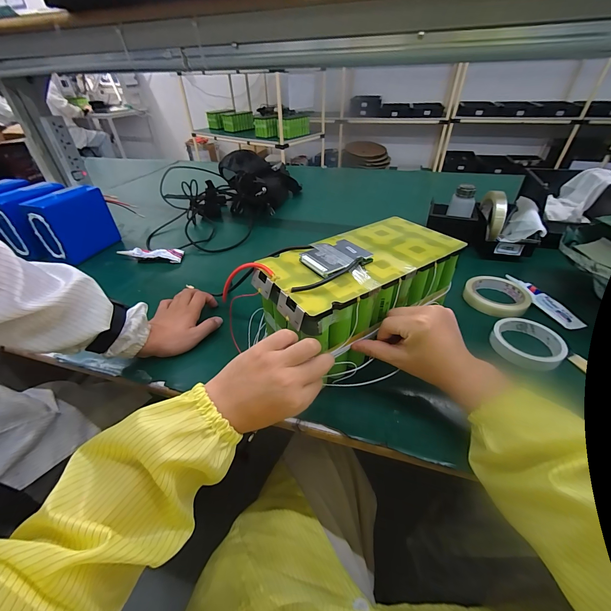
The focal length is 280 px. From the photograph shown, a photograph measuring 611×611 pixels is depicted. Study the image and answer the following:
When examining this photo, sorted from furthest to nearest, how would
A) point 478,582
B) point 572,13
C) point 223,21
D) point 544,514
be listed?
point 223,21 → point 478,582 → point 572,13 → point 544,514

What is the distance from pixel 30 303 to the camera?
0.292 meters

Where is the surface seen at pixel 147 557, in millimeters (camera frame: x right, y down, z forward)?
(-120, 193, 217)

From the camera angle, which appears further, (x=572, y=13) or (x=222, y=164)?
(x=222, y=164)

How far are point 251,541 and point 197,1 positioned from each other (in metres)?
0.886

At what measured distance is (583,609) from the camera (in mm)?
216

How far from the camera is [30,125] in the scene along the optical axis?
0.837m

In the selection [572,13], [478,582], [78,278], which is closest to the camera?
[78,278]

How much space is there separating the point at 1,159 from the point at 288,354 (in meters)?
1.504

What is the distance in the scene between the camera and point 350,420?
350 mm

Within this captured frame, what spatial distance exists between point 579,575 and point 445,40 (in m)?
0.654

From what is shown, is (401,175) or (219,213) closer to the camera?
(219,213)

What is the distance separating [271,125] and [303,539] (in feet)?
8.139

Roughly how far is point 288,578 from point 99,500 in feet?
0.902

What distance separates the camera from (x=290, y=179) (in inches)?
38.58

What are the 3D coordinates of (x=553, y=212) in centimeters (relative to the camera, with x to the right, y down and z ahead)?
(60.2, -22.6, 69.0)

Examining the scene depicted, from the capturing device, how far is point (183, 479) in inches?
9.96

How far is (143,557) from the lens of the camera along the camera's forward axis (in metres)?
0.214

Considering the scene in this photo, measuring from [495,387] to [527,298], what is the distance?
0.301 metres

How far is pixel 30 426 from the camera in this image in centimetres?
41.0

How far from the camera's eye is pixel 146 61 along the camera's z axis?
0.587 m

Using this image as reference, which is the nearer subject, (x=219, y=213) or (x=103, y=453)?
(x=103, y=453)

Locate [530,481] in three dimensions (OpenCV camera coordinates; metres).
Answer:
(0.197, 0.154, 0.248)
